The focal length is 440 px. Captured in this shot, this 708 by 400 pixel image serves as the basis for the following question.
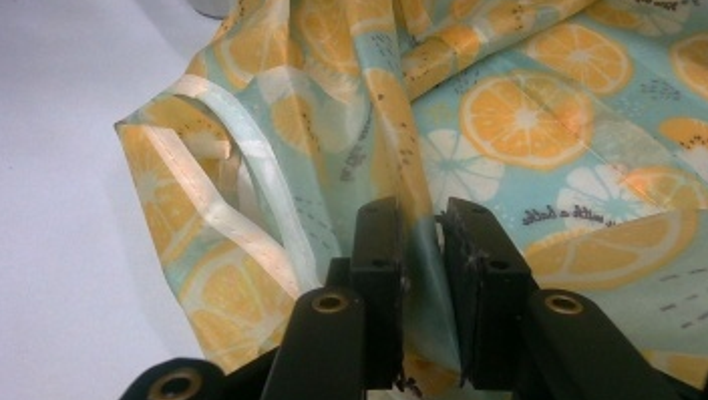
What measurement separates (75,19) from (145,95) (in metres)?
0.07

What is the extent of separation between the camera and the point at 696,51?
0.662 ft

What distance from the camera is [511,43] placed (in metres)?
0.20

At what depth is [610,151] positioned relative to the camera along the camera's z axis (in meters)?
0.17

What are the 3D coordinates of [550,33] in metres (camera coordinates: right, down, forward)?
(0.093, -0.079, 0.204)

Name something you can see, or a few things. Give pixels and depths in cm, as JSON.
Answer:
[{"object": "orange-slice bag", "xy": [576, 117], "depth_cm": 17.9}]

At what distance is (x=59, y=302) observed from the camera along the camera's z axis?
0.15m

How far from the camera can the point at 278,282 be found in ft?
0.31

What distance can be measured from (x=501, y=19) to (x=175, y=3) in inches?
6.51

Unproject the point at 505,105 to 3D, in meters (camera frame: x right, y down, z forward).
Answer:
(0.065, -0.040, 0.184)

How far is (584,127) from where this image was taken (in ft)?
0.58

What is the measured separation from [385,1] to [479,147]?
65 millimetres

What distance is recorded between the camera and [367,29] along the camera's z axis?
0.14m

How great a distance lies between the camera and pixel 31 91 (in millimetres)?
205

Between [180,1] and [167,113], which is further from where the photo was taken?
[180,1]

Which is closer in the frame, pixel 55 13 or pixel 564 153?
pixel 564 153

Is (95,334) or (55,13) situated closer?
(95,334)

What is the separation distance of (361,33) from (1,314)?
0.15 metres
